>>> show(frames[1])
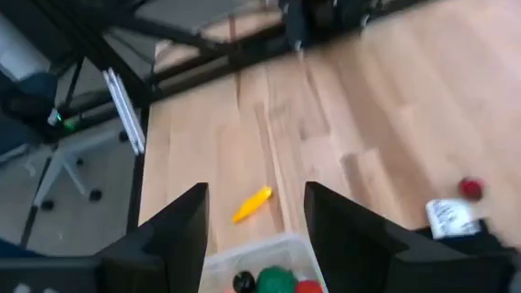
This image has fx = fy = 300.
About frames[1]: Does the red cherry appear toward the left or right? Right
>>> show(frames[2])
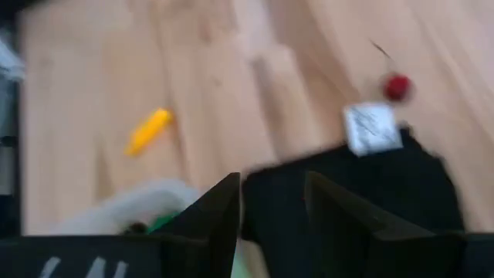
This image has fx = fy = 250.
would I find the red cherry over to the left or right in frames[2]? Right
